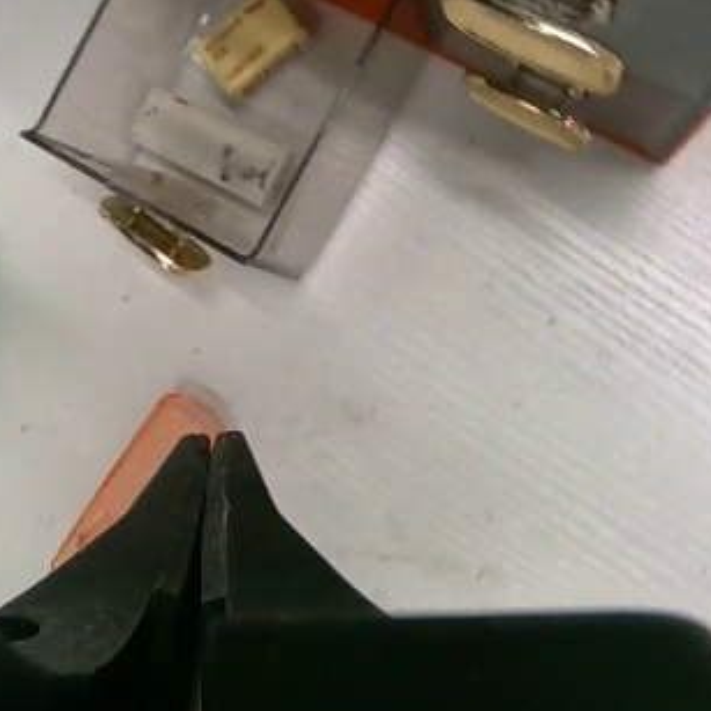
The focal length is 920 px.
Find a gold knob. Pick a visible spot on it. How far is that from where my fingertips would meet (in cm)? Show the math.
Where the fingertips would meet: at (215, 454), depth ≈ 14.9 cm
Gold knob: at (545, 121), depth ≈ 25.3 cm
Ahead = object depth − fingertip depth = 25.3 − 14.9 = 10.4 cm
Right of the fingertips ≈ 8.8 cm
Down from the fingertips ≈ -7.8 cm
Straight-line distance = √(ahead² + right² + down²) = √(10.4² + 8.8² + (-7.8)²) = 15.7 cm
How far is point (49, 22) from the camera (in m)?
0.341
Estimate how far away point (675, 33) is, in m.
0.177
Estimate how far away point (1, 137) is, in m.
0.346
